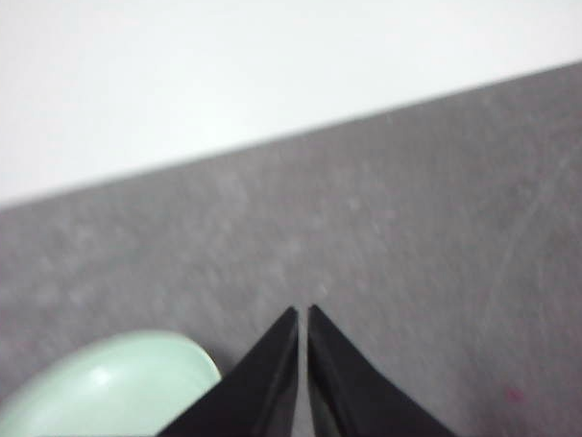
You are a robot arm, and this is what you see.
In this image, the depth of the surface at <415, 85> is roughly 66 cm.
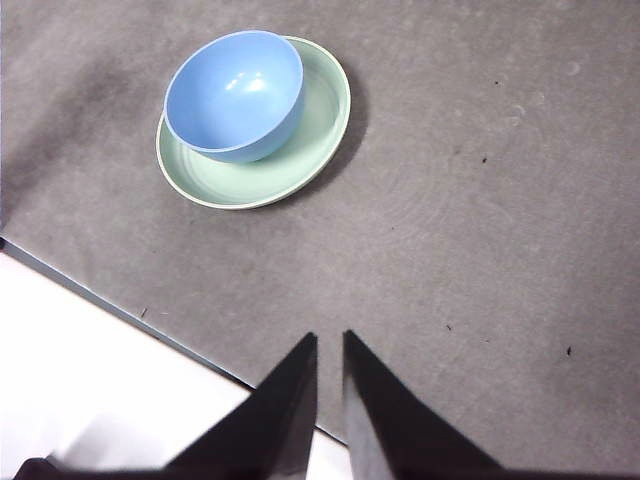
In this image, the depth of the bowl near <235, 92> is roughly 46 cm.
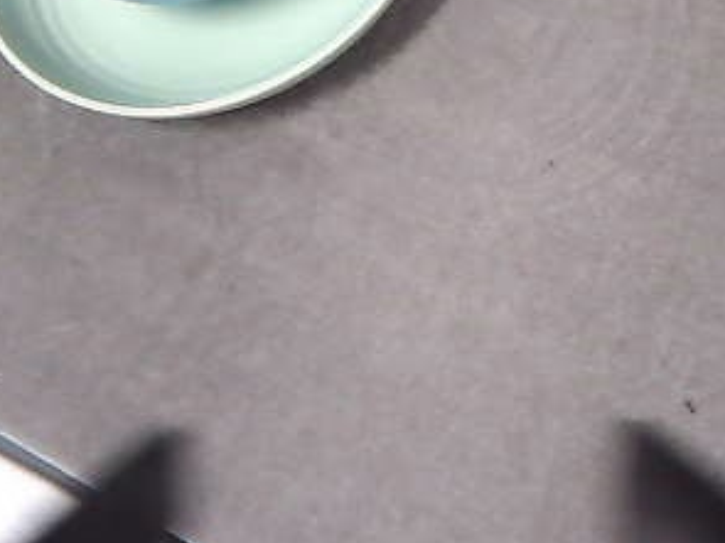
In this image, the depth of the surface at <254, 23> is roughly 43 cm.
